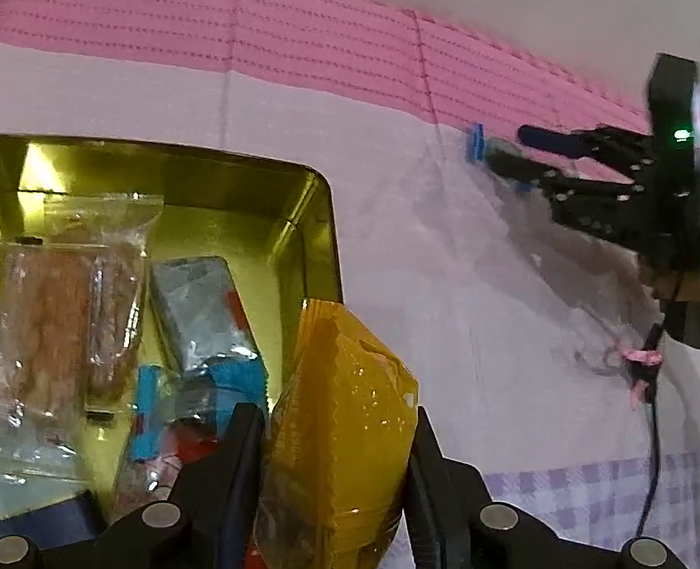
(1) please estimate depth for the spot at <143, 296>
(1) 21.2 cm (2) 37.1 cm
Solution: (1) 21.2 cm
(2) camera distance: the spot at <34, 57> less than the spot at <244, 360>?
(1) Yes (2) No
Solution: (2) No
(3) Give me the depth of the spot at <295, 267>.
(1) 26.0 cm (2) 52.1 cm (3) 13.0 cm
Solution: (1) 26.0 cm
